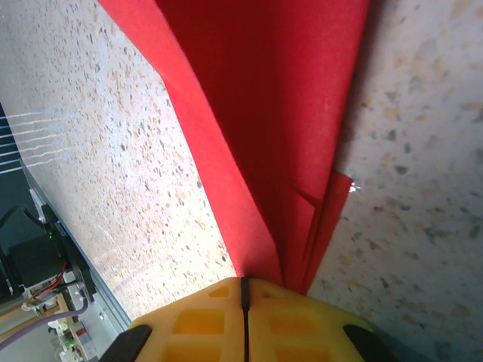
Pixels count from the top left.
Query: Find the offset of the folded paper near (264, 113) from the fingertip point, expressed in the gripper frame. Reply in plain English.
Result: 0.003 metres right, 0.058 metres up and 0.007 metres back in the hand's frame.
